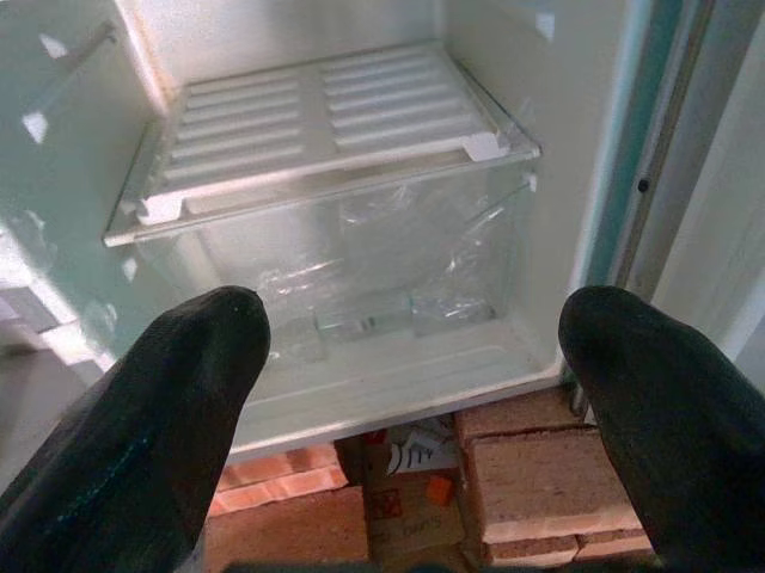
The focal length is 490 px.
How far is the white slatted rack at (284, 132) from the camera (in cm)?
44.0
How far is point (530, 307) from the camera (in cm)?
52.8
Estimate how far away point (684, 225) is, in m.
0.30
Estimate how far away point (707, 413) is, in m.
0.06
